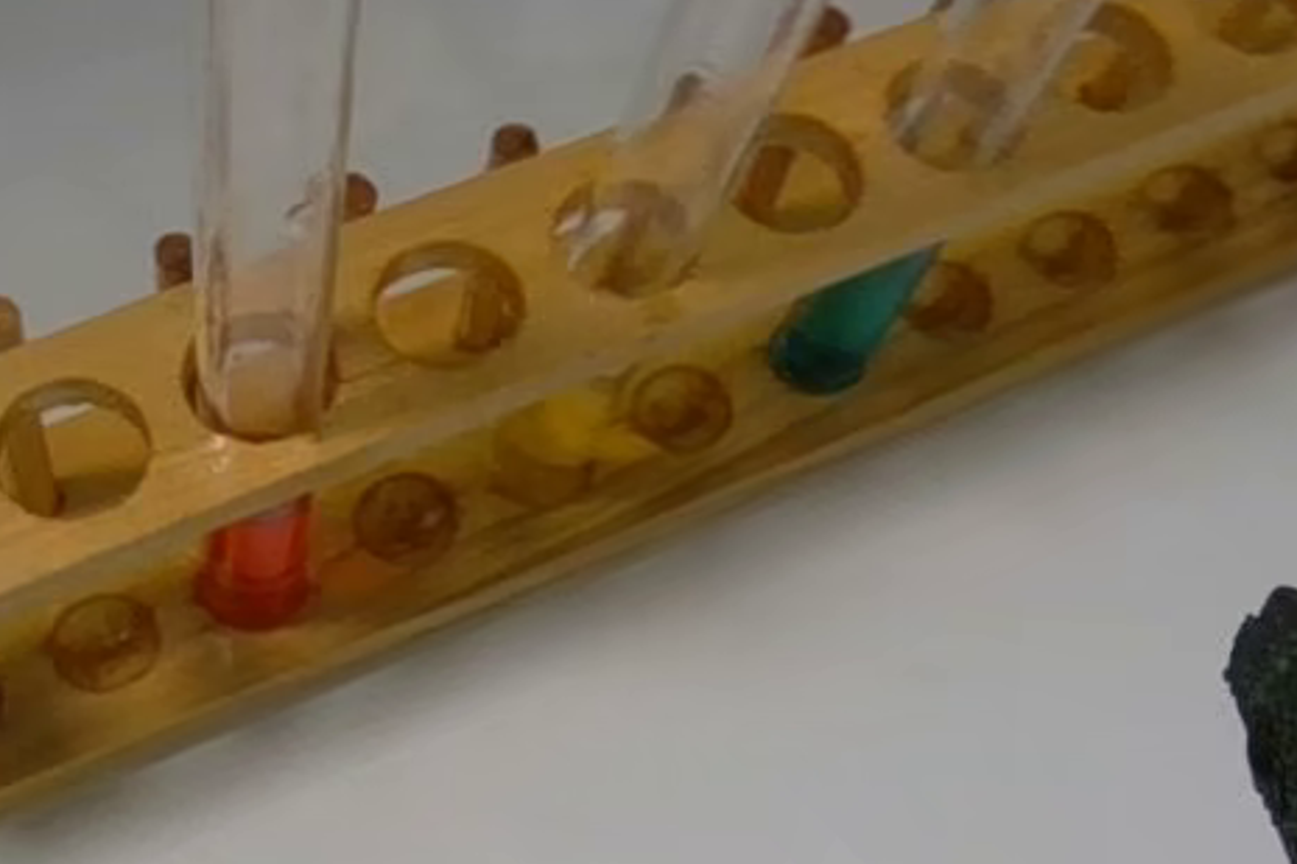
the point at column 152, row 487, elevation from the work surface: 8.8cm
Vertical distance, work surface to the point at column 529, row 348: 8.7cm
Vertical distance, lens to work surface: 31.2cm
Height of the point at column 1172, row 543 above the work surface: 0.0cm
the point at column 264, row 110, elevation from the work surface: 15.5cm
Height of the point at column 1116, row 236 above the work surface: 1.6cm
